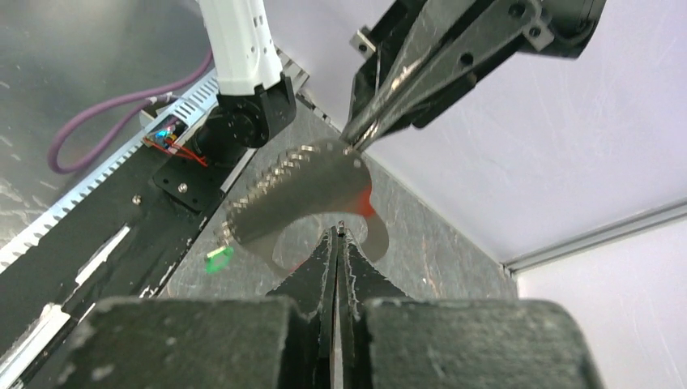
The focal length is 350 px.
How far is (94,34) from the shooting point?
1.490 feet

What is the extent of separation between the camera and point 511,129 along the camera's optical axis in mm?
687

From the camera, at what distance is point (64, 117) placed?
0.38 meters

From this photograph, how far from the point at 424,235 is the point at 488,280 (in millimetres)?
214

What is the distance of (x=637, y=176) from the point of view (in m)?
0.68

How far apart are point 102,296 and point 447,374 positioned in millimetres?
394

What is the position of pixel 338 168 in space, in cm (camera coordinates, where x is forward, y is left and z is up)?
(18.4, 0.2, 1.4)

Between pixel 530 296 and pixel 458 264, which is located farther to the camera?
pixel 530 296

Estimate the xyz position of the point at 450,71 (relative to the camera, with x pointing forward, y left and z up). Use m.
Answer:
(0.185, -0.058, 0.066)

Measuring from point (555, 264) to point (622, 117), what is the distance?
393mm

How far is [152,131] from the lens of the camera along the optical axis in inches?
17.52

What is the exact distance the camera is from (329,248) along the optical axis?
120mm

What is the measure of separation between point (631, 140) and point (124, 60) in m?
0.85

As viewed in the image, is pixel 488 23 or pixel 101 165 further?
pixel 101 165

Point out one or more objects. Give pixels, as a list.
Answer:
- keyring (300, 190)
- green key (217, 259)

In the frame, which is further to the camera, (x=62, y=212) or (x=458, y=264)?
(x=458, y=264)

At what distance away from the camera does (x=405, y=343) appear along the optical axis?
32 mm

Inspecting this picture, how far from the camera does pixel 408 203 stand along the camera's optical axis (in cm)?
73.5
